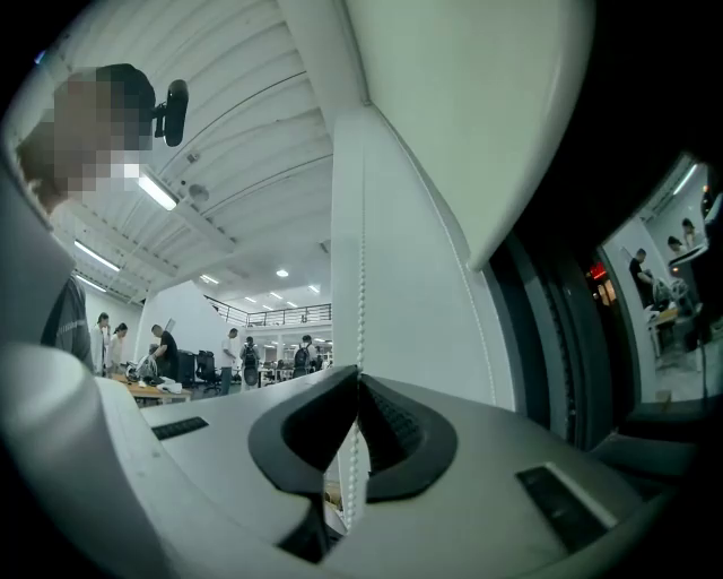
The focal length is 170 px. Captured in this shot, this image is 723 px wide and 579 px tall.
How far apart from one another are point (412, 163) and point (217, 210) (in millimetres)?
2200

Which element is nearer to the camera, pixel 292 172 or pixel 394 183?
pixel 394 183

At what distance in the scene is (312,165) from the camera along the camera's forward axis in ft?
4.304

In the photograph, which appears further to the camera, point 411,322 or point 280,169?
point 280,169

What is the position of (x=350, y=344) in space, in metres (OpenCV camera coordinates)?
(-0.009, 0.079, 0.232)

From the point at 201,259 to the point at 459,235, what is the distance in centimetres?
325.9

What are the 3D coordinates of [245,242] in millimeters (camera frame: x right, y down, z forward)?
(-1510, -621, 2033)

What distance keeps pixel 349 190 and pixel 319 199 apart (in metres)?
1.541

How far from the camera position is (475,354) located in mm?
190

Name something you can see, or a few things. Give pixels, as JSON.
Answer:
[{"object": "chain", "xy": [363, 283]}]

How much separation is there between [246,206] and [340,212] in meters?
1.875

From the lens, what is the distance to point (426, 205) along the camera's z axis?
290 mm

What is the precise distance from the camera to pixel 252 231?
1.941 meters

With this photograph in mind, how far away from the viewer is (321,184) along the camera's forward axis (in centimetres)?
151.1

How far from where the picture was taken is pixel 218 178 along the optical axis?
1200 millimetres

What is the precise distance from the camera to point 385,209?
310 mm

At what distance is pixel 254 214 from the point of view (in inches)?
67.37

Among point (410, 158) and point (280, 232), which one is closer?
point (410, 158)
